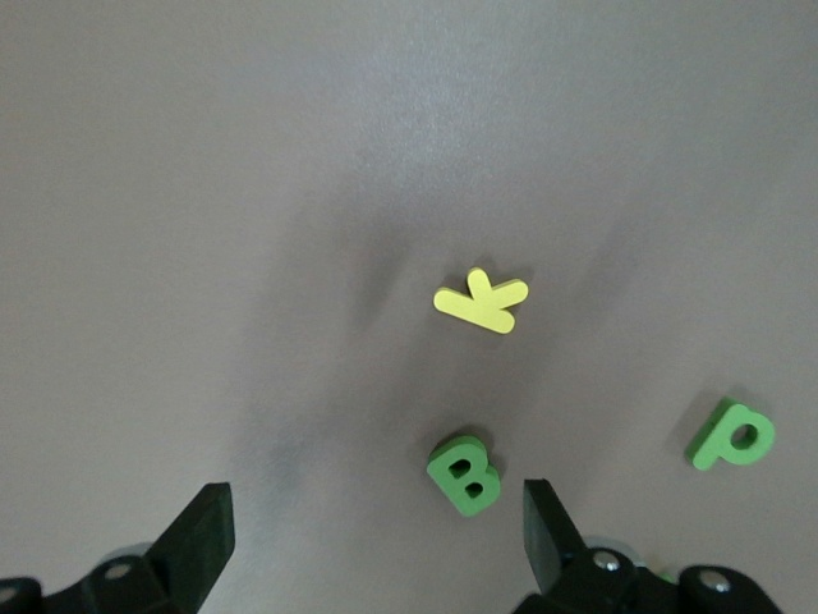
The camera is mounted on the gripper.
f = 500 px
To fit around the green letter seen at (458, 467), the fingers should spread 2.4 cm.
